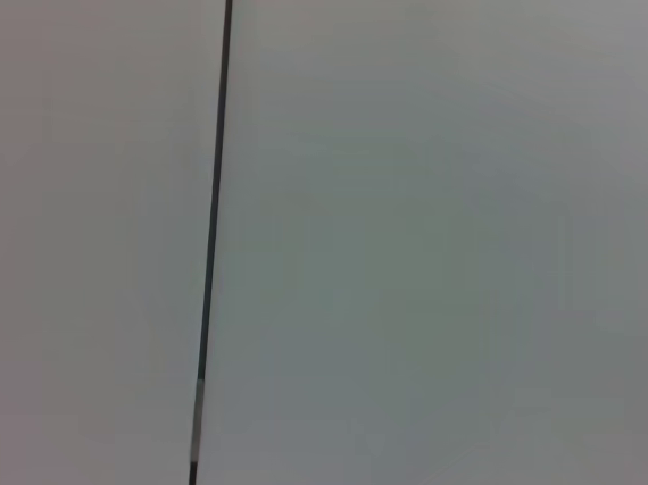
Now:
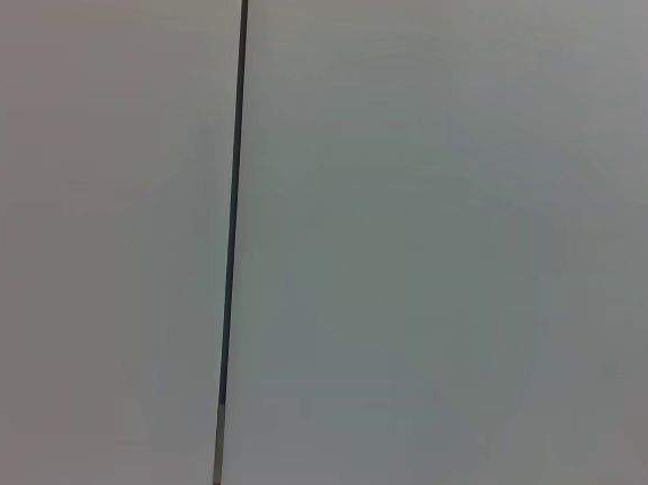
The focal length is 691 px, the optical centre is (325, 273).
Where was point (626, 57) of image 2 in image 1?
[629, 30]
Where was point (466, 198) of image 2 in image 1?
[459, 172]
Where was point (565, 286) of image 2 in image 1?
[558, 267]
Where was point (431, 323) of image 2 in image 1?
[418, 301]
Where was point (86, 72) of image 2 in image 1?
[60, 24]
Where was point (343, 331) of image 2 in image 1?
[327, 307]
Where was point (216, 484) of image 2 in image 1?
[193, 462]
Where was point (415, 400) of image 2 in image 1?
[399, 381]
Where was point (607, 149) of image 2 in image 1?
[606, 125]
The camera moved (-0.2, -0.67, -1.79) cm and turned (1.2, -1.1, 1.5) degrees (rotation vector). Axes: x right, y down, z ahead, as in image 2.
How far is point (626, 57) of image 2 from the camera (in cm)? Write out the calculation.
In image 1: (629, 30)
Lens distortion: small
Without the rotation = (629, 30) rotated by (-1.2, 1.1, -1.5) degrees = (636, 36)
Parallax in y = 36 − 57 = -21 px
Pixels from centre = 36 − 273 = -237 px
Depth = (focal length × move down − pixels from centre × move ahead) / parallax = (691 × (-0.67) − (-237) × (-1.79)) / (-21) = (-462.97 − 424.23) / (-21) = -887.2 / (-21) = 42.2 cm
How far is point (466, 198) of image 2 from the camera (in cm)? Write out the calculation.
In image 1: (459, 172)
Lens distortion: small
Without the rotation = (459, 172) rotated by (-1.2, 1.1, -1.5) degrees = (470, 183)
Parallax in y = 183 − 198 = -15 px
Pixels from centre = 183 − 273 = -90 px
Depth = (focal length × move down − pixels from centre × move ahead) / parallax = (691 × (-0.67) − (-90) × (-1.79)) / (-15) = (-462.97 − 161.1) / (-15) = -624.07 / (-15) = 41.6 cm
